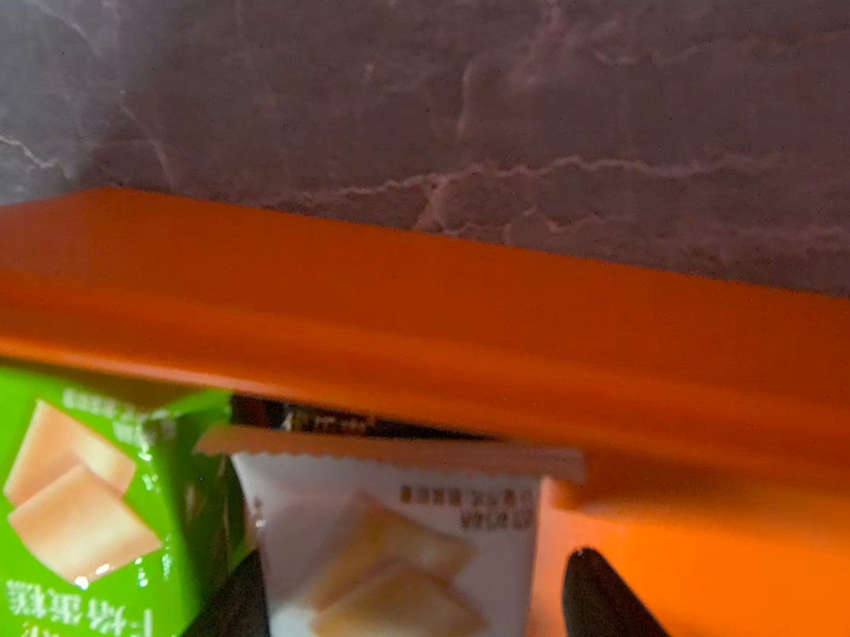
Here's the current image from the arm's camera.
1. If the green packet @ x=68, y=518 gets towed away from the middle of the image, which side goes first, right or left? Format: JSON
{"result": "left"}
2. After rotating the picture a whole turn, is the white cookie packet @ x=398, y=635 on the right or left of the green packet @ x=68, y=518? Format: JSON
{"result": "right"}
